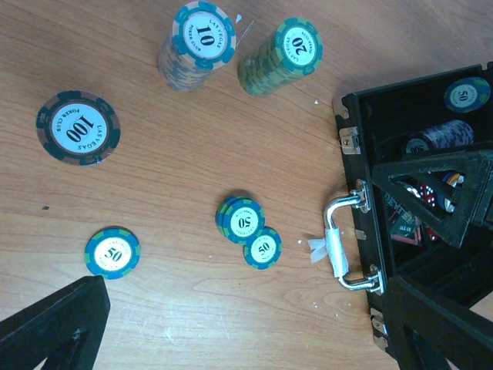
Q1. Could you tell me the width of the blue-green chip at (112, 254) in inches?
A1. 1.6 inches

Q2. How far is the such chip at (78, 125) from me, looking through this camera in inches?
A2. 6.2 inches

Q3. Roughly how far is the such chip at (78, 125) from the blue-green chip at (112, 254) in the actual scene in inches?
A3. 4.4 inches

